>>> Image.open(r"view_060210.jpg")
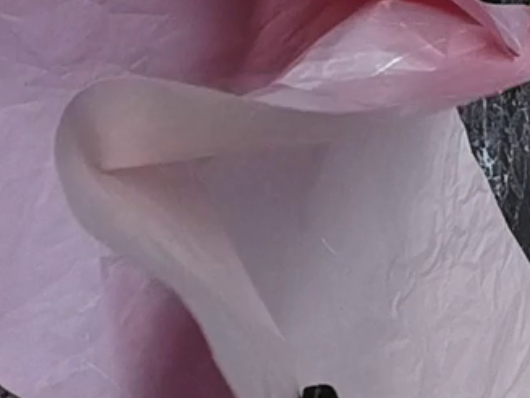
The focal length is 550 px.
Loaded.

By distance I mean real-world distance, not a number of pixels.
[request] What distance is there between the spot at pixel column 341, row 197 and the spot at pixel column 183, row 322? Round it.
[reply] It's about 5 inches.
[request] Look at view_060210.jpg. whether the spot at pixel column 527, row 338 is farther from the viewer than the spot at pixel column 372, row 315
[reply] Yes
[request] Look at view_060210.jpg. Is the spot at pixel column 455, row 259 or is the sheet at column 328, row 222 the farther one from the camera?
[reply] the spot at pixel column 455, row 259
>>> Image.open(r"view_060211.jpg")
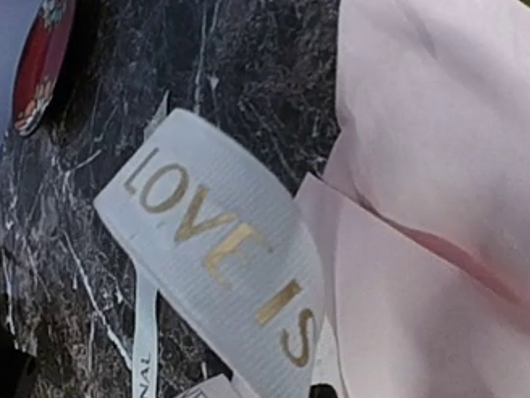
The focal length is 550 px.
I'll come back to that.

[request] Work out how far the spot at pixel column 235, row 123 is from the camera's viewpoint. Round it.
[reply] The spot at pixel column 235, row 123 sits about 10 inches away.
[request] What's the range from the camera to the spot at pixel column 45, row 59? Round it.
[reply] 20 inches from the camera.
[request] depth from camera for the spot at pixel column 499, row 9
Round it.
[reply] The depth is 4 inches.
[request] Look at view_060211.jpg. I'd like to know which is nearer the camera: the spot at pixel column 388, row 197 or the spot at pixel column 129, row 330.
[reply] The spot at pixel column 388, row 197, I think.
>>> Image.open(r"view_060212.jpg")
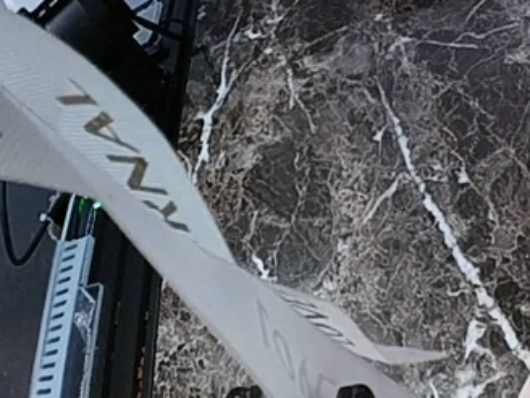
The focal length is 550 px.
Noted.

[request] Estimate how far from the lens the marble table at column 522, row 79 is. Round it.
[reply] Its depth is about 13 inches.
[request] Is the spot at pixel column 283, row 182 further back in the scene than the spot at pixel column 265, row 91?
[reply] No
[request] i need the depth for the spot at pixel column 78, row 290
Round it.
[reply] The camera is 17 inches from the spot at pixel column 78, row 290.
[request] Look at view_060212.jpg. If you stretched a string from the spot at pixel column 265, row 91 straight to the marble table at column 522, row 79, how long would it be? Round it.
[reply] roughly 8 inches
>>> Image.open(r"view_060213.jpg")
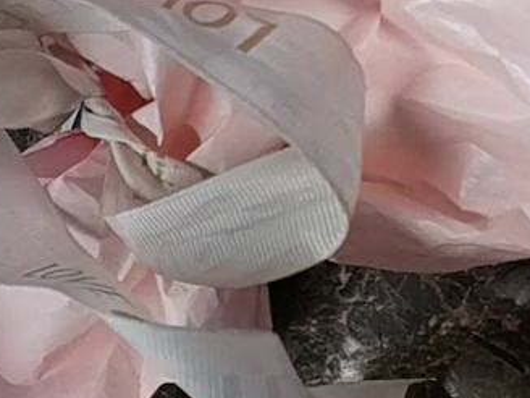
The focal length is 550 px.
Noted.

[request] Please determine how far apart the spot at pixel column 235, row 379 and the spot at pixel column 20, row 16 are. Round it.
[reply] Roughly 3 inches in a straight line.
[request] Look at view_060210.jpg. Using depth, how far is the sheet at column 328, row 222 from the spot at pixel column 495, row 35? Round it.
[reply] About 9 inches, straight-line.
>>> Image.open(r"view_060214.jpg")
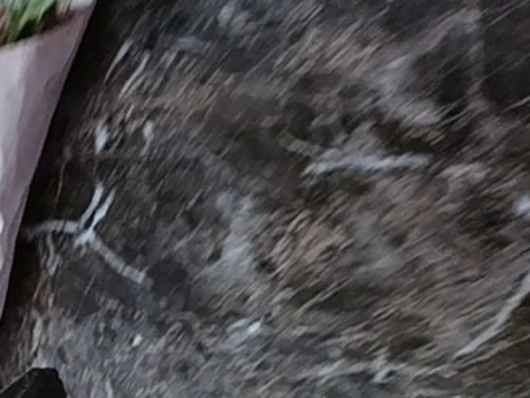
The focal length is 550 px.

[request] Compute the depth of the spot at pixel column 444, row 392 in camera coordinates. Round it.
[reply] 7 inches or so.
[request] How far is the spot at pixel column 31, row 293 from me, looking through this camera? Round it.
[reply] I'd estimate 11 inches.
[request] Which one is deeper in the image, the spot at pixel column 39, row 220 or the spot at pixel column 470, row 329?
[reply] The spot at pixel column 39, row 220 sits farther back.
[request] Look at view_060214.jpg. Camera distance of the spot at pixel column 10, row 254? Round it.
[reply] 10 inches or so.
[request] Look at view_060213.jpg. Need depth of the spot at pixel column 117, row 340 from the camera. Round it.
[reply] It's 6 inches away.
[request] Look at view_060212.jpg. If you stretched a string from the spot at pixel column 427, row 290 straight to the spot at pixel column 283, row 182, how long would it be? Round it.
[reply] I'd say 5 inches.
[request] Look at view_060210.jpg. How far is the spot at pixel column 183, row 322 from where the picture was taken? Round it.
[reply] Close to 11 inches.
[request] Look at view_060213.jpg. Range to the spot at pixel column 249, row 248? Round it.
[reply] Depth: 4 inches.
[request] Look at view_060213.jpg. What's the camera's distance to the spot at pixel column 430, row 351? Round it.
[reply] About 6 inches.
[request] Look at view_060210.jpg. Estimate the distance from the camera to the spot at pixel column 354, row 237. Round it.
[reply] The camera is 14 inches from the spot at pixel column 354, row 237.
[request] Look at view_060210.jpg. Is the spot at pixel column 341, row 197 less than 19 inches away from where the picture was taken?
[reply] Yes
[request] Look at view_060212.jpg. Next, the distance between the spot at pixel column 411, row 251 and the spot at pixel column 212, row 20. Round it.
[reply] That's roughly 14 inches.
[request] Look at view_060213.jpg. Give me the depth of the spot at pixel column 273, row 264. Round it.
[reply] Close to 4 inches.
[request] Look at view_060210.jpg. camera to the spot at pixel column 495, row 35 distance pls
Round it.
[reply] Its depth is about 5 inches.
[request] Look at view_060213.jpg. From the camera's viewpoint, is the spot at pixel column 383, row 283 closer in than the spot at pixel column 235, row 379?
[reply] No
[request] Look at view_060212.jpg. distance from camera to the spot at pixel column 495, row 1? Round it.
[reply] The depth is 14 inches.
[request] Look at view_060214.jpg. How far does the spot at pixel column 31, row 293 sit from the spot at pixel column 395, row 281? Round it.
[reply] About 7 inches.
